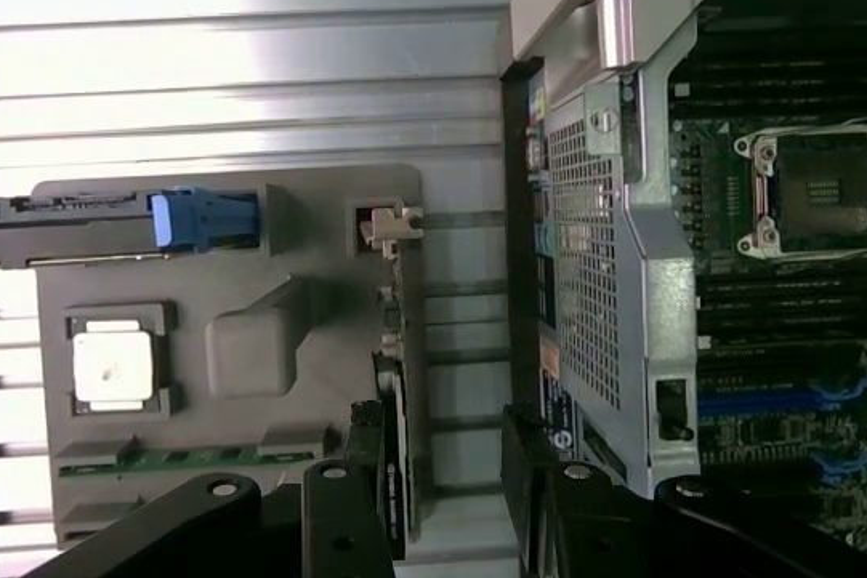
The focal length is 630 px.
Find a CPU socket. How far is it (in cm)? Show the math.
Position in the image: (826, 204)
Edges: (818, 126), (822, 258)
Span in the image = √((822 − 818)² + (258 − 126)²) = 132 px
Actual span ≈ 7.4 cm
Depth = focal length × actual span / span in the image = 630 × 7.4 / 132 = 35.3 cm
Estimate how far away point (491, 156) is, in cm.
36.6
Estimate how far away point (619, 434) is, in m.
0.228
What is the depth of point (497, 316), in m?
0.370
